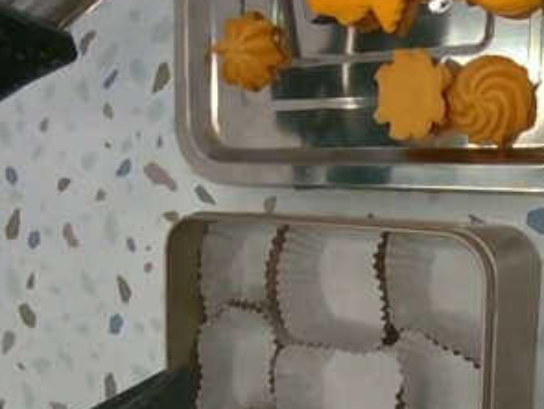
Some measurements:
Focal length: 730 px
Prompt: What's the camera's distance to point <354, 369>?
Response: 380 mm

Prompt: What's the camera's distance to point <449, 46>?
Response: 352 mm

Prompt: What's the camera's distance to point <412, 395>?
Response: 337 mm

Prompt: What's the camera's distance to point <159, 301>?
Response: 481 mm

Prompt: What's the camera's distance to point <39, 397>?
Response: 564 mm

Prompt: What's the camera's distance to point <273, 306>?
Response: 386 mm

